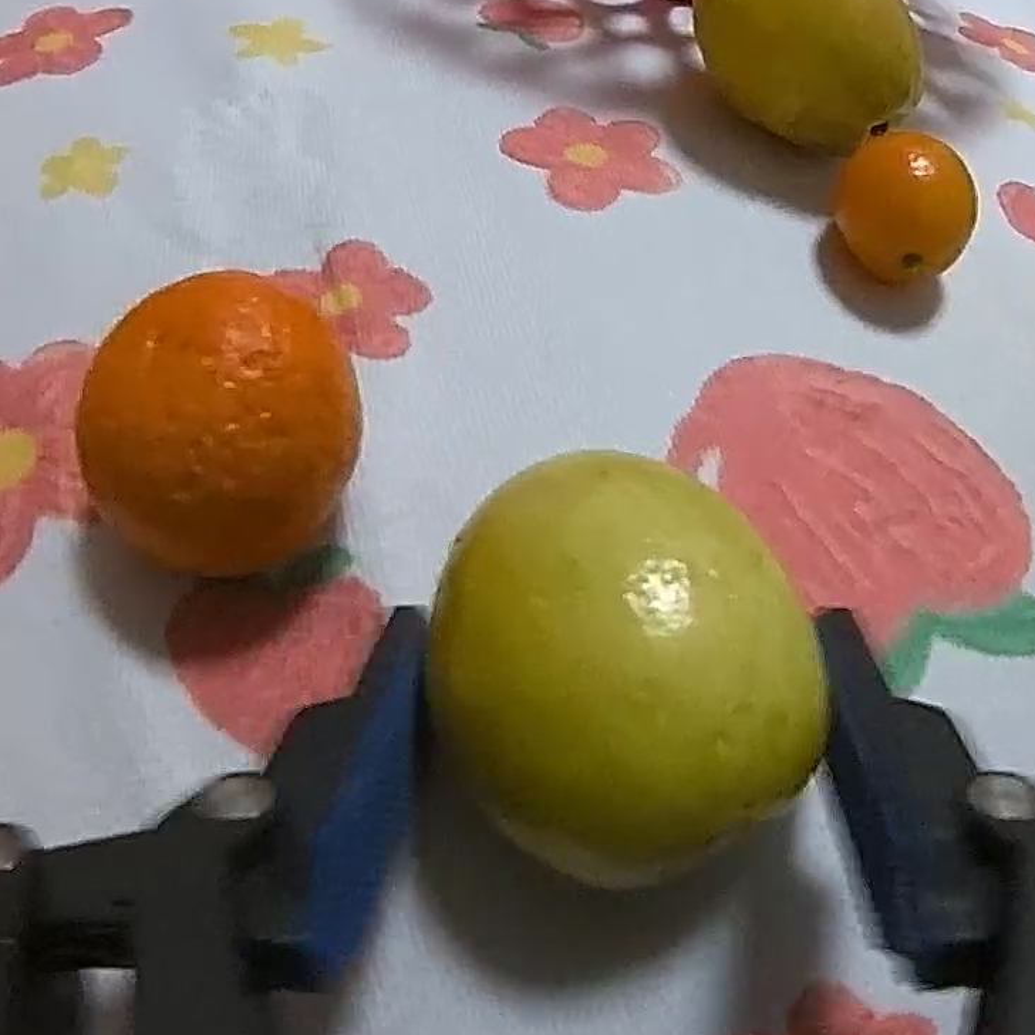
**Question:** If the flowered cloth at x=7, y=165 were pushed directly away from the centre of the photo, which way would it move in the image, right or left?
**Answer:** Left.

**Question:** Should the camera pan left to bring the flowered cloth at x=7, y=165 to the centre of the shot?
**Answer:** Yes.

